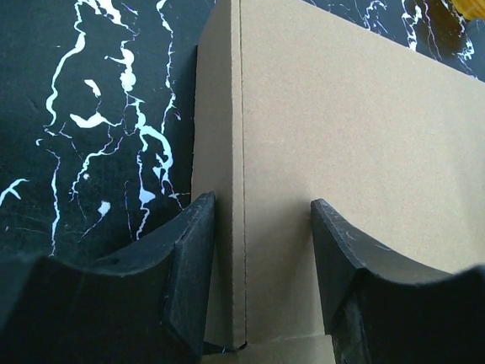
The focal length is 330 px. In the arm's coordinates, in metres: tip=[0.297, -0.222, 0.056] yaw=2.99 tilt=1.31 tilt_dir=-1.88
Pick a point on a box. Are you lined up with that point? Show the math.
Box: at (315, 107)
Going straight down, the gripper lands at: (266, 207)
Offset right in the picture ≈ 0.023 m
Offset up in the picture ≈ 0.055 m
Picture right, in the arm's axes = (cos(yaw), sin(yaw)) = (cos(2.99), sin(2.99)) = (-0.989, 0.151)
Picture up, in the arm's axes = (-sin(yaw), cos(yaw)) = (-0.151, -0.989)
Move = offset right × picture right + offset up × picture up = 0.023 × (-0.989, 0.151) + 0.055 × (-0.151, -0.989) = (-0.031, -0.051) m
Goal = tip + move = (0.297, -0.222) + (-0.031, -0.051) = (0.266, -0.273) m
Length of the move = √((-0.031)² + (-0.051)²) = 0.060 m
Lined up (within 0.02 m)? 0.060 ≥ 0.02, so no
